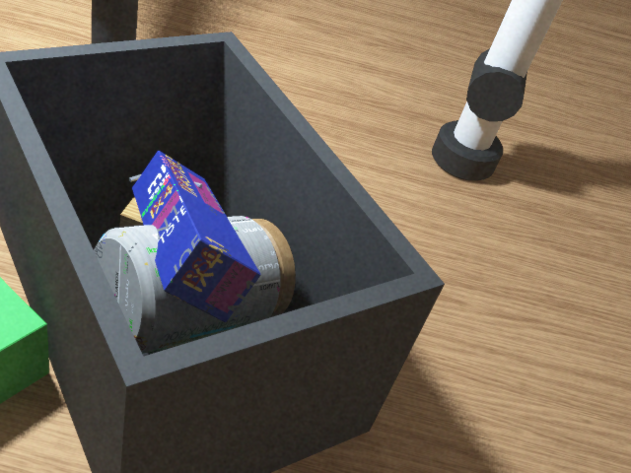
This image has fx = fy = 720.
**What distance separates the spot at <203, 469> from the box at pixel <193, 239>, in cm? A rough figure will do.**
15 centimeters

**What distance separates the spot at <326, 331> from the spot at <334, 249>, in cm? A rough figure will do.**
12 centimeters

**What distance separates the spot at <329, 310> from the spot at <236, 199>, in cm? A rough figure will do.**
26 centimeters

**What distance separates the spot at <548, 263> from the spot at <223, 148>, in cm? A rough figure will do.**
36 centimeters

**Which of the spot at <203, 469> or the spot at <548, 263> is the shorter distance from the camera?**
the spot at <203, 469>

